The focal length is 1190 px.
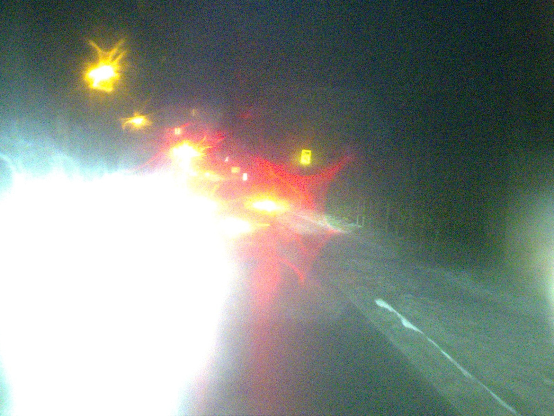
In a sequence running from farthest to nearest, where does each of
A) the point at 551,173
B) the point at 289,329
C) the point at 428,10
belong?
the point at 428,10, the point at 551,173, the point at 289,329

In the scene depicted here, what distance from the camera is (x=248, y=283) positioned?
24.3 m

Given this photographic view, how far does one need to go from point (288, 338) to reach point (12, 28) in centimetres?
2751

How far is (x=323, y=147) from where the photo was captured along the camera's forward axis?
55.4m

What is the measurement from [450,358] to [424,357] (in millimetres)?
235

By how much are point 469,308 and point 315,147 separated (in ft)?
138

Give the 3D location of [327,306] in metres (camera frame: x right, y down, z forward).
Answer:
(0.64, 1.26, 15.27)

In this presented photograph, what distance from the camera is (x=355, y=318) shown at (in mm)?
13736

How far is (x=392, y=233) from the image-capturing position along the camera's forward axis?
31179 millimetres

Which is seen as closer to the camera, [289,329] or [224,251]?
[289,329]

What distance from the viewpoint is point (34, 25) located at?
39132 mm

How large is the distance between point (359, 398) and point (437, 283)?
30.9ft

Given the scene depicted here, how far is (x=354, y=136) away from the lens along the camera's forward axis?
5527 cm

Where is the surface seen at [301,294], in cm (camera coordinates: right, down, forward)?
(34, 119, 1641)

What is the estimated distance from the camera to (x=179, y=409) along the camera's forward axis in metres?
8.03

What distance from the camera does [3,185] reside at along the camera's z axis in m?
48.1

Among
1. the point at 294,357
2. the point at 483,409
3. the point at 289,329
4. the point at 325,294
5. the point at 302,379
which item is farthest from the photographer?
the point at 325,294

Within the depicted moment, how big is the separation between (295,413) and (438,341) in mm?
3471

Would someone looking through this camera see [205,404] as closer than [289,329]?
Yes

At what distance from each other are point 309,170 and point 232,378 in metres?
46.3

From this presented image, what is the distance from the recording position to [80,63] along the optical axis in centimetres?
4743

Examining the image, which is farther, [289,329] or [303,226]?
[303,226]

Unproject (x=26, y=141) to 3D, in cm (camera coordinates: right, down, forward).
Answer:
(-825, -217, 3905)
